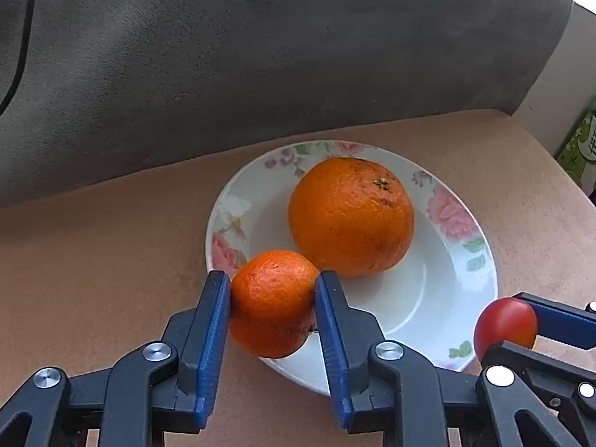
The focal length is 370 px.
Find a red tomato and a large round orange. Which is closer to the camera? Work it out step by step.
Red tomato: at (505, 319), depth ≈ 12.8 cm
Large round orange: at (348, 211), depth ≈ 19.0 cm
Comparison: 12.8 < 19.0
Answer: red tomato
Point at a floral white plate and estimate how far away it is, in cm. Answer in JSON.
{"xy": [428, 300], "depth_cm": 20.8}
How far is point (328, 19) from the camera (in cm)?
20.8
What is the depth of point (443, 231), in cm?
23.5
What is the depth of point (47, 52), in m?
0.152
